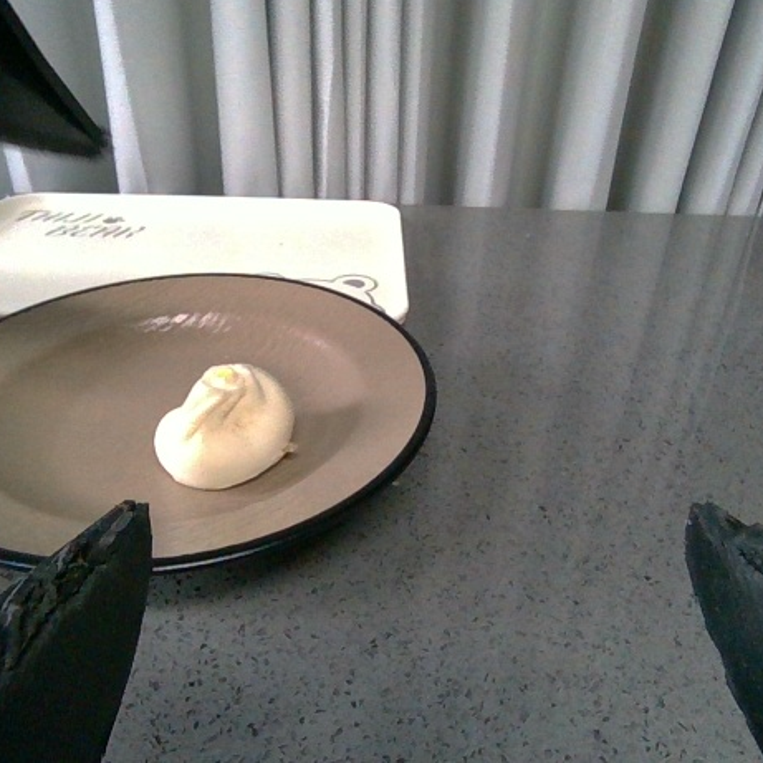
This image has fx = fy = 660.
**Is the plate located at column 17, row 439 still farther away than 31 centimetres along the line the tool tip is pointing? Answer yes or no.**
no

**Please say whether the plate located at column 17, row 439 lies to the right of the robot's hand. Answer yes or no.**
no

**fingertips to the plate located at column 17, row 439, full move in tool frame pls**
15.3 centimetres to the left; 9.7 centimetres down; 15.5 centimetres forward

